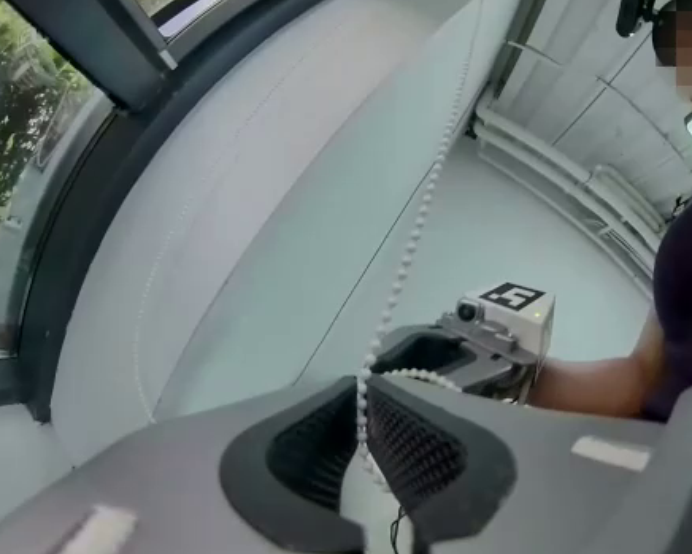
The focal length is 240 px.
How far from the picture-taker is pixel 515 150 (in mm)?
1488

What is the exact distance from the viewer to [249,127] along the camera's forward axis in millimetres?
245

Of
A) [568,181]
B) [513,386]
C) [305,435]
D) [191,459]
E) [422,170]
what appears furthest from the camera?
[568,181]

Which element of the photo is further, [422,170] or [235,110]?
[422,170]

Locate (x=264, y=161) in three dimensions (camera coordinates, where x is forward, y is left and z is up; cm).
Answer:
(23.4, 8.9, 12.3)

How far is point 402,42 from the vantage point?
0.769 ft

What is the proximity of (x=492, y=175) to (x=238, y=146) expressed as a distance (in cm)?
221.4

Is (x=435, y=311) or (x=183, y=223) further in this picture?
(x=435, y=311)

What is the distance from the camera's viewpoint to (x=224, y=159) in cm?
24.4

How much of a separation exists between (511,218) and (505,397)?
2.089 meters

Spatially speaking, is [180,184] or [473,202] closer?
[180,184]

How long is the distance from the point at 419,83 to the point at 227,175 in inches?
13.13

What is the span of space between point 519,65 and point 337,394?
1.989m

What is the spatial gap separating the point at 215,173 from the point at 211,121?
3.55 inches

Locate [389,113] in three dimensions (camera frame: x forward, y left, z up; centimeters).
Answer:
(29.5, -6.0, 23.4)

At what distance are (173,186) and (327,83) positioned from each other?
22.7 centimetres

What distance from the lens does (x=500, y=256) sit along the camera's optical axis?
1708 mm

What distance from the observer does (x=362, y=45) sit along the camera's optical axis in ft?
0.794

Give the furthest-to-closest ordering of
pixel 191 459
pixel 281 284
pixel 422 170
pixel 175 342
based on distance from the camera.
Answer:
pixel 422 170 → pixel 281 284 → pixel 175 342 → pixel 191 459

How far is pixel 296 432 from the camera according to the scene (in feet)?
0.242

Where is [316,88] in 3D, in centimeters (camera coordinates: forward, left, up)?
(23.9, 3.8, 22.6)

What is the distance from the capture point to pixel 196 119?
263mm

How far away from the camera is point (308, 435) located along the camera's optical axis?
0.261 ft
